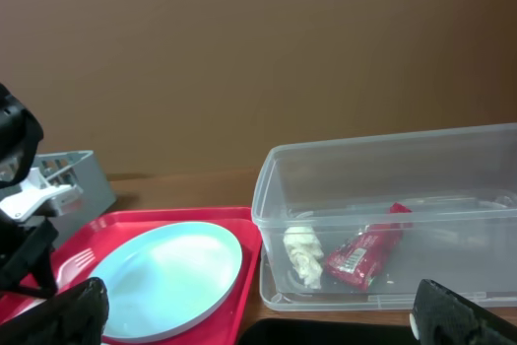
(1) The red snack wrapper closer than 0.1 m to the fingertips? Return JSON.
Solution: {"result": false}
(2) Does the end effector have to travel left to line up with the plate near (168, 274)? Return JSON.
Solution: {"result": true}
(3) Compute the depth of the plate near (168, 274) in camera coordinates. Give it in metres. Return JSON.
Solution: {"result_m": 0.384}
